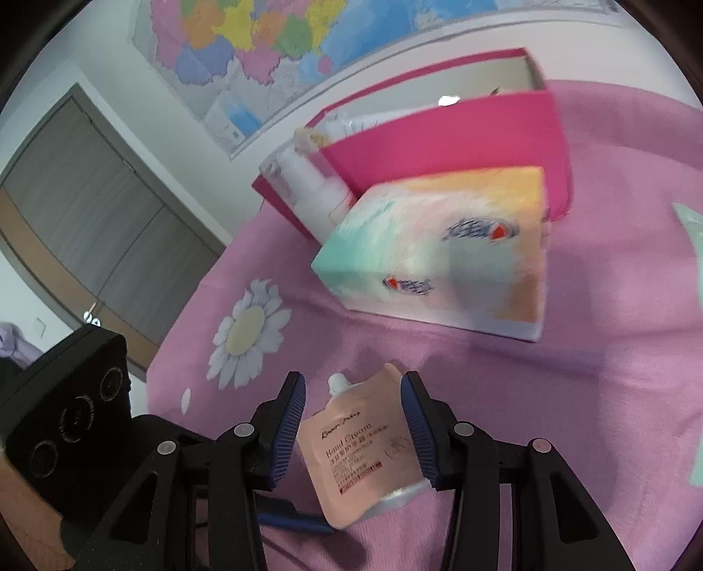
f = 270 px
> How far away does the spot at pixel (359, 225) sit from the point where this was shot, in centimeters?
The camera is 15 cm from the spot at pixel (359, 225).
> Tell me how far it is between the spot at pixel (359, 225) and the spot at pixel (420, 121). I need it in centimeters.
Just about 7 cm.
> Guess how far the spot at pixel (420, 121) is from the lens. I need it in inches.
Somewhere near 5 in.
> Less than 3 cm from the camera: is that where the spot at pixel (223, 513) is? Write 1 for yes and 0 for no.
0
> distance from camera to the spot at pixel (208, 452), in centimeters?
6 cm, roughly.
